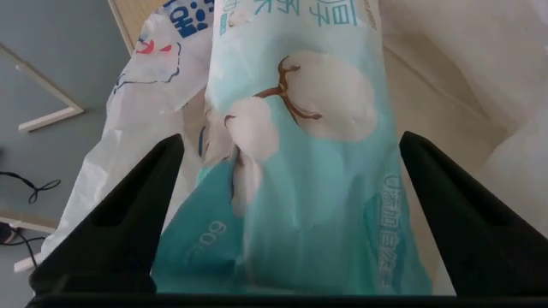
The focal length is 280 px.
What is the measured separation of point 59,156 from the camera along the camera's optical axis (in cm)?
125.4

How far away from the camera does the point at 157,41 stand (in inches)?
7.57

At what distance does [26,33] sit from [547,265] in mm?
2183

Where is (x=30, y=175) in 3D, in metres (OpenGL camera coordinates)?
(-1.055, -0.096, -1.205)

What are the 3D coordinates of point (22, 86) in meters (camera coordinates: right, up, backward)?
(-1.284, 0.344, -1.421)

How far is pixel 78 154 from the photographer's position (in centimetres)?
125.8

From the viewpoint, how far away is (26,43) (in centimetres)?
151.9

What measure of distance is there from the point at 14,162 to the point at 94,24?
0.866m

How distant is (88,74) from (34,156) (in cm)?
47.7

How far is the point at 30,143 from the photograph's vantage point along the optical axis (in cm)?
127.7

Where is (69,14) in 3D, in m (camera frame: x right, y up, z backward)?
(-1.192, 0.821, -1.624)

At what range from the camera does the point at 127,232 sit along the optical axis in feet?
0.235

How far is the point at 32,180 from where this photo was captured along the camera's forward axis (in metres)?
1.195

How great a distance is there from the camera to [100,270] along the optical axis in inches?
2.46

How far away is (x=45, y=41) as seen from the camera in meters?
1.531
